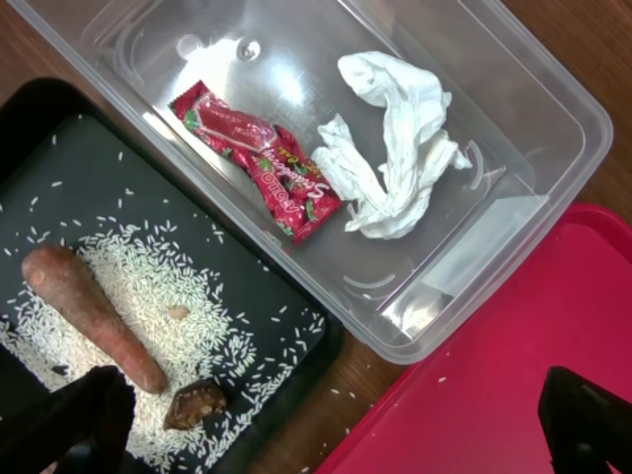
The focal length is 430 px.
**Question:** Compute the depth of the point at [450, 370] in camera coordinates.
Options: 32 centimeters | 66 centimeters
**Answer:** 32 centimeters

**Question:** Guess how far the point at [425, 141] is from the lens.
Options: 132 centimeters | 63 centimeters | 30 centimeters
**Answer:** 30 centimeters

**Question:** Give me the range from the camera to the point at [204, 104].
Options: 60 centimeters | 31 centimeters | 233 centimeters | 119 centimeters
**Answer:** 31 centimeters

